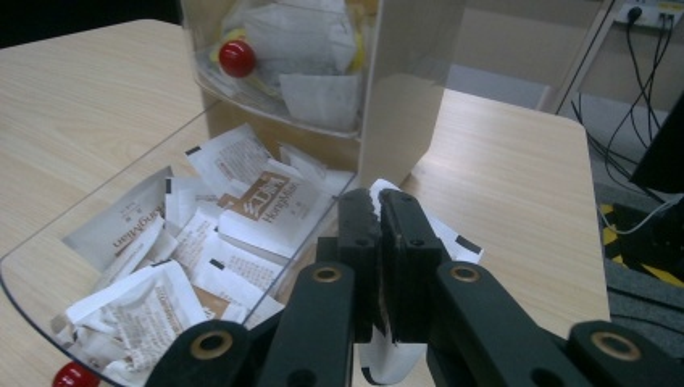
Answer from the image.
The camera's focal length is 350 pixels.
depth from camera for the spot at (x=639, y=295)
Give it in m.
That's 1.073 m.
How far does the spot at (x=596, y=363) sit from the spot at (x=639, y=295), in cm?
I'd say 138.2 cm.
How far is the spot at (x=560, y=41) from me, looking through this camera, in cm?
I'd say 131.1 cm.
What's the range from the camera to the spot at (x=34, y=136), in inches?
Approximately 13.5 in.
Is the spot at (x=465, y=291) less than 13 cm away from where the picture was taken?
Yes.
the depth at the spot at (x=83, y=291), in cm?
Around 21.6 cm.
